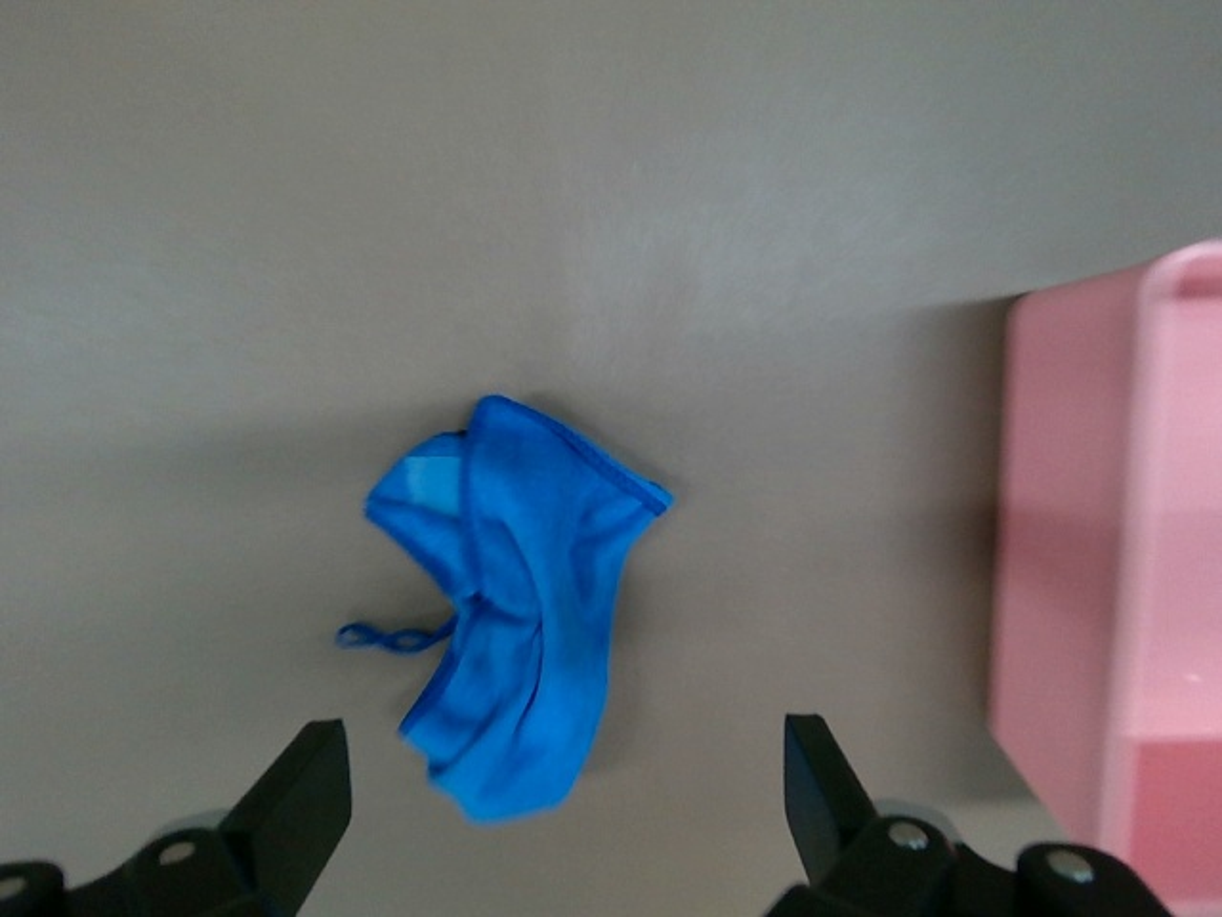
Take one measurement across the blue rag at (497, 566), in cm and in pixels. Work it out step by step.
Real size ≈ 16.4 cm
Opposite edges: (429, 775), (546, 417)
Size in pixels = √((546 − 429)² + (775 − 417)²) = 377 px
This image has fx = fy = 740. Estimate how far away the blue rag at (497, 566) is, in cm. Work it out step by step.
Distance = focal length × real size ÷ size in pixels = 740 × 16.4 ÷ 377 = 32.2 cm
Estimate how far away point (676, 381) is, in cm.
32.5
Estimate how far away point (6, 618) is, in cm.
34.1
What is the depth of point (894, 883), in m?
0.09
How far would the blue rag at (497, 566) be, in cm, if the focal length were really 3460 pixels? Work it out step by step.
Distance = focal length × real size ÷ size in pixels = 3460 × 16.4 ÷ 377 = 150.5 cm
